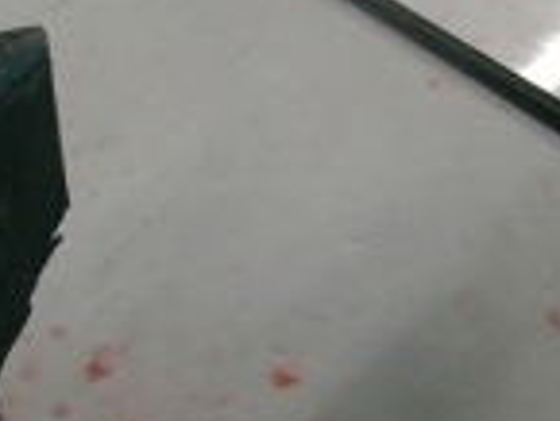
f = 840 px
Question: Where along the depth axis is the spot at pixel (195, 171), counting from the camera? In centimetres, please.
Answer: about 16.5 cm

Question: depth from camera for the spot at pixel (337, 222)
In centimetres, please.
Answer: about 15.4 cm

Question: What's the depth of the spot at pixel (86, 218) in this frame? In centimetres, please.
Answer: about 16.5 cm

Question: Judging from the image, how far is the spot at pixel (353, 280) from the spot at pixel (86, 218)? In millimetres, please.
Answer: about 54 mm

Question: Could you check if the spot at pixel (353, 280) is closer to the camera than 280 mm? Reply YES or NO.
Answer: YES

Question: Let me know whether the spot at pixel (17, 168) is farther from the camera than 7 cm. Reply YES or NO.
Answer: YES

